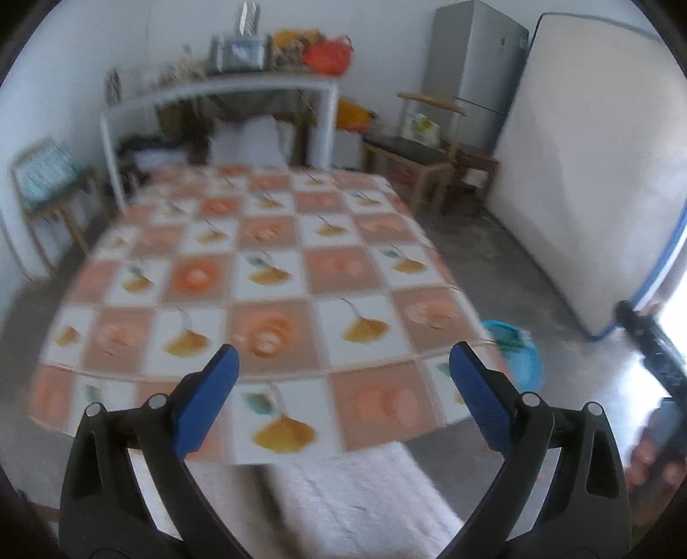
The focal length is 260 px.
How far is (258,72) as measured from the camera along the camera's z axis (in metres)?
0.824

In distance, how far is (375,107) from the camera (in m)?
2.074

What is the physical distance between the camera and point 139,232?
0.365 m

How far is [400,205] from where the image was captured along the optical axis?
0.542 metres

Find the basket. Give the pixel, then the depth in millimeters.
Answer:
(521, 357), 573 millimeters

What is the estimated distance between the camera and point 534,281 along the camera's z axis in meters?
1.226

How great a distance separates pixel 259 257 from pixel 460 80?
198.1cm

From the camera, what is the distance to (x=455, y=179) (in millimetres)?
1432

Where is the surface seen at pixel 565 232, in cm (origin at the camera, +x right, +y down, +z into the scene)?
(128.2, -24.1, 112.7)

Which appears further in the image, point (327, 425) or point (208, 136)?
point (208, 136)

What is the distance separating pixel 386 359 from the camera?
25.8cm

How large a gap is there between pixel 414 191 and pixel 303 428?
121.2cm

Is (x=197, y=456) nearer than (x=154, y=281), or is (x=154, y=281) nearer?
(x=197, y=456)

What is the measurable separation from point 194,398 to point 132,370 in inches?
8.79

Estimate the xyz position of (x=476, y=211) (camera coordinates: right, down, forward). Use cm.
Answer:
(92.1, -43.7, 165.0)

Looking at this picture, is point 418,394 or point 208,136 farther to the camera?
point 208,136

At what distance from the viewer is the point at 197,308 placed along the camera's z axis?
0.896 ft

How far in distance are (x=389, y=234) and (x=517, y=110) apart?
6.231 ft
